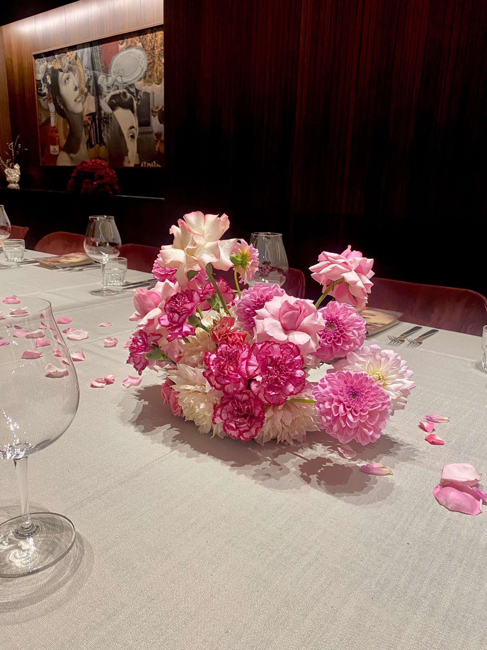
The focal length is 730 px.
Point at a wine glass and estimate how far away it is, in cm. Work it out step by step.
Pixel: (102, 246)
Edge pixels: (100, 214), (104, 295)
Size in the image = sqrt((104 - 100)**2 + (295 - 214)**2) = 81 px
True size ~ 21.5 cm
Depth = focal length * true size / size in the image = 730 * 21.5 / 81 = 193.8 cm
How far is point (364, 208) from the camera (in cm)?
285.3
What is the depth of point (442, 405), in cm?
122.3
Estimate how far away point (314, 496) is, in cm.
100.0
